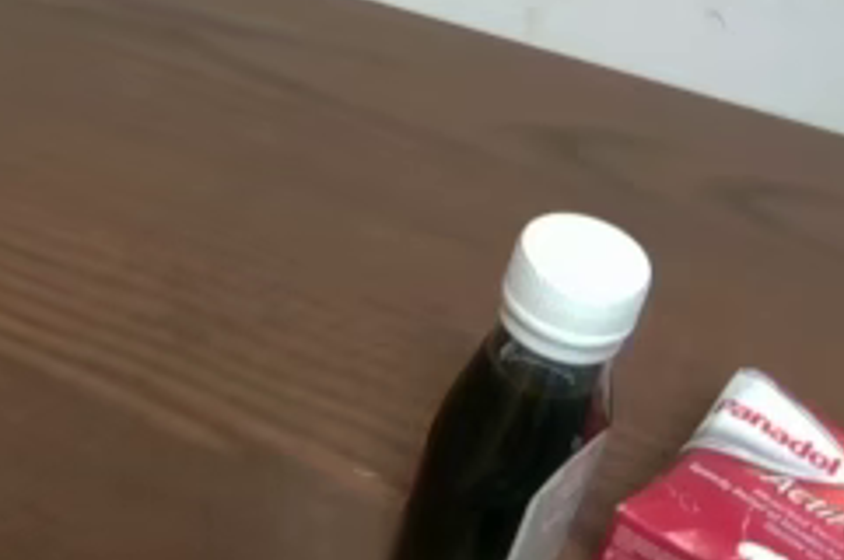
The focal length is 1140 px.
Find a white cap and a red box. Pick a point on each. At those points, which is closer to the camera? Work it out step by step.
White cap: at (572, 292), depth ≈ 23.9 cm
Red box: at (744, 551), depth ≈ 28.6 cm
Depths: 23.9 < 28.6
Answer: white cap
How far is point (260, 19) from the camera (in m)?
0.588
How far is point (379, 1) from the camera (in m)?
0.628
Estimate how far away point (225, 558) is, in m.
0.302
